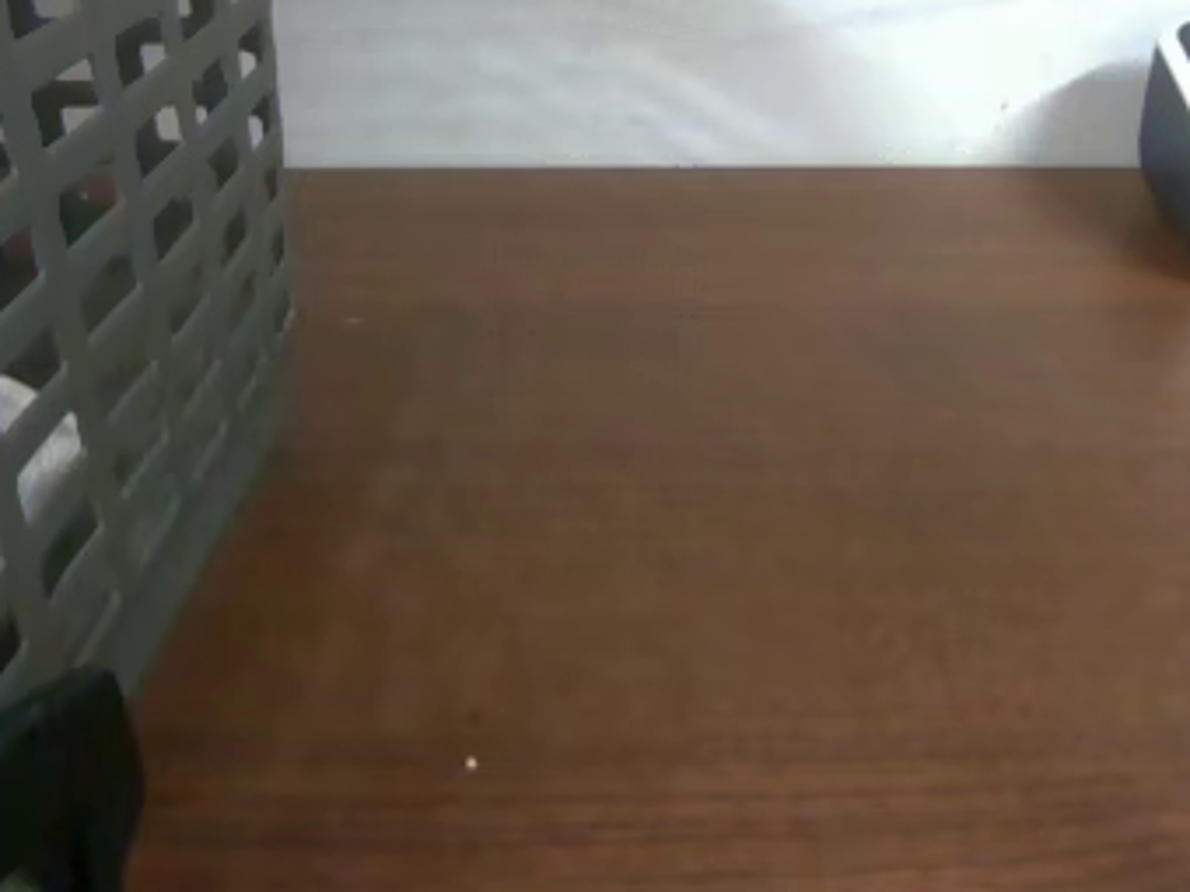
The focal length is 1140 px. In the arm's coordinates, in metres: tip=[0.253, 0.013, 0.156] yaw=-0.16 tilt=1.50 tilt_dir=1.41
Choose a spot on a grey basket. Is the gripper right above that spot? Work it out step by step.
Grey basket: at (68, 159)
Where the gripper would land: below the picture
Gap right in the picture ≈ -0.135 m
Gap up in the picture ≈ 0.157 m
Picture right, in the arm's axes = (cos(yaw), sin(yaw)) = (cos(-0.16), sin(-0.16)) = (0.987, -0.159)
Picture up, in the arm's axes = (-sin(yaw), cos(yaw)) = (0.159, 0.987)
Move = gap right * picture right + gap up * picture up = -0.135 * (0.987, -0.159) + 0.157 * (0.159, 0.987) = (-0.108, 0.176) m
Goal = tip + move = (0.253, 0.013) + (-0.108, 0.176) = (0.145, 0.189) m
Length of the move = sqrt((-0.108)^2 + 0.176^2) = 0.206 m
Lined up (within 0.02 m)? 0.206 >= 0.02, so no
